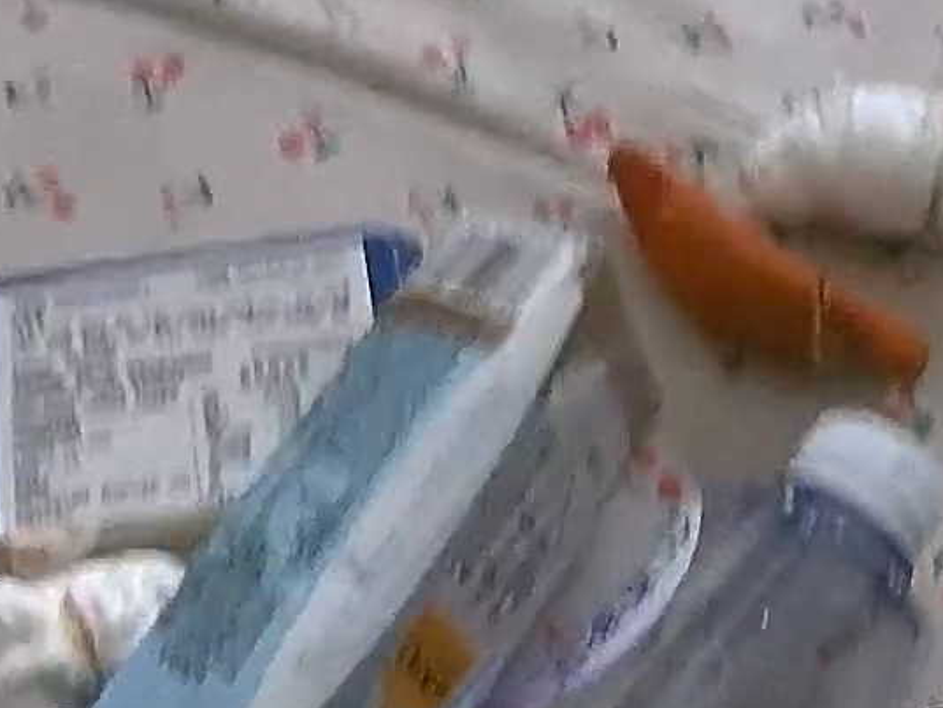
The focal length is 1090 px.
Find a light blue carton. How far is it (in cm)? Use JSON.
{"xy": [334, 578], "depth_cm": 15.8}
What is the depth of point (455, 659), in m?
0.18
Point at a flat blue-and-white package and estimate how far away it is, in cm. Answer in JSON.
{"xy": [158, 368], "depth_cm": 20.7}
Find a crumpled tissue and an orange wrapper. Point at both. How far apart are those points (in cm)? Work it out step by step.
Crumpled tissue: at (914, 157), depth ≈ 23.0 cm
Orange wrapper: at (755, 280), depth ≈ 22.8 cm
Gap in the image plane ≈ 5.0 cm
Depth gap = 23.0 − 22.8 = 0.2 cm
Total distance = √(gap in the image plane² + depth gap²) = √(5.0² + 0.2²) = 5.0 cm
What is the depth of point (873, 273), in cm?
24.9
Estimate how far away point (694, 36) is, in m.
0.27
